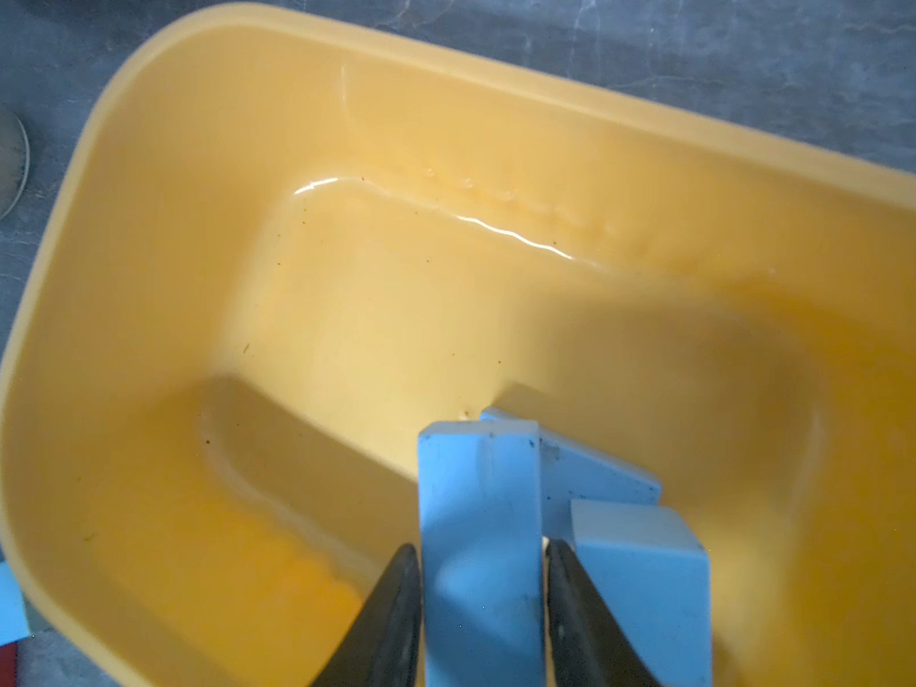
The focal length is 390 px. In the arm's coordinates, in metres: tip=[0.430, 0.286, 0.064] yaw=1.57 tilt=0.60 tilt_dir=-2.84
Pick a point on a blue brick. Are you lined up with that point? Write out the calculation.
Blue brick: at (479, 488)
Going straight down, the gripper lands at: (483, 560)
Gap right in the picture ≈ 0.001 m
Gap up in the picture ≈ 0.019 m
Picture right, in the arm's axes = (cos(yaw), sin(yaw)) = (cos(1.57), sin(1.57)) = (0.001, 1.000)
Picture up, in the arm's axes = (-sin(yaw), cos(yaw)) = (-1.000, 0.001)
Move = gap right * picture right + gap up * picture up = 0.001 * (0.001, 1.000) + 0.019 * (-1.000, 0.001) = (-0.019, 0.001) m
Target = tip + move = (0.430, 0.286) + (-0.019, 0.001) = (0.411, 0.287) m
Length of the move = sqrt((-0.019)^2 + 0.001^2) = 0.019 m
Lined up (within 0.02 m)? 0.019 < 0.02, so yes
